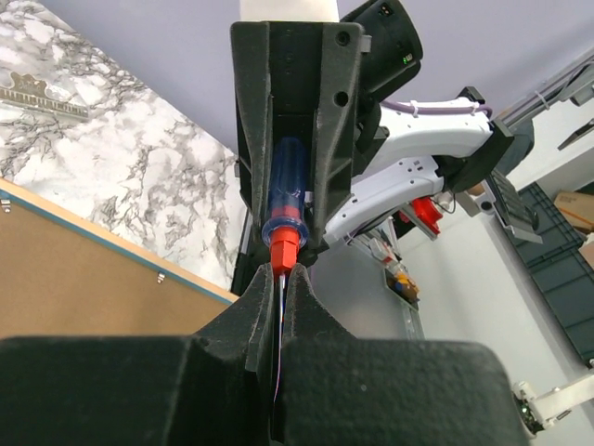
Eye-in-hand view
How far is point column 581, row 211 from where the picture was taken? 91.8 in
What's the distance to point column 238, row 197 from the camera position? 28.0 in
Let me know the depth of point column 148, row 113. 25.8 in
